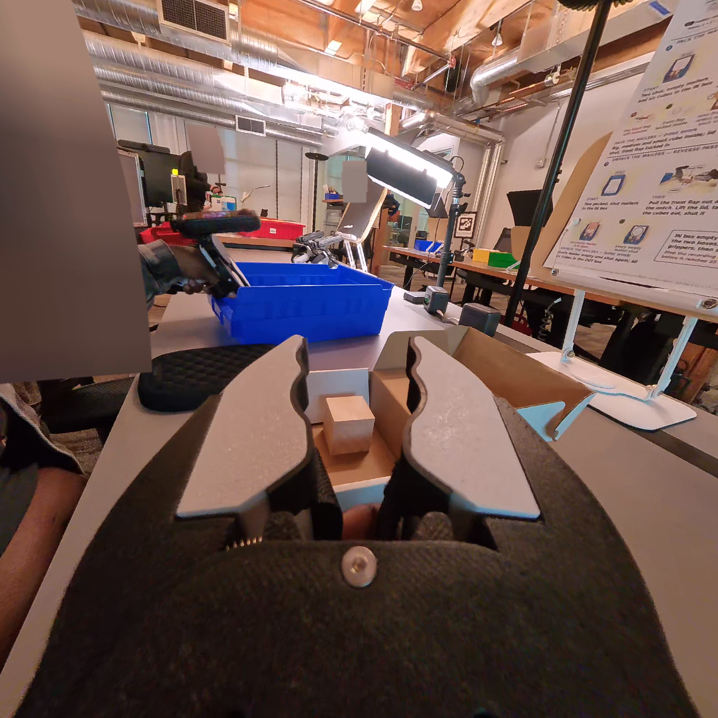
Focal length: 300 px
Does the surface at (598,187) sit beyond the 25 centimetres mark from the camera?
yes
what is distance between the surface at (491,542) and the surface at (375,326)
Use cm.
53.8
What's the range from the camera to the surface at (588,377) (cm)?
49.5
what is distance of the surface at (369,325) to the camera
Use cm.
57.7
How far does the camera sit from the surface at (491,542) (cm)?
5.8
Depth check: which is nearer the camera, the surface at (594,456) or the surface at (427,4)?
surface at (594,456)
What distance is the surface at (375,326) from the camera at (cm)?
58.7
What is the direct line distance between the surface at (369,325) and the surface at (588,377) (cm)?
37.7
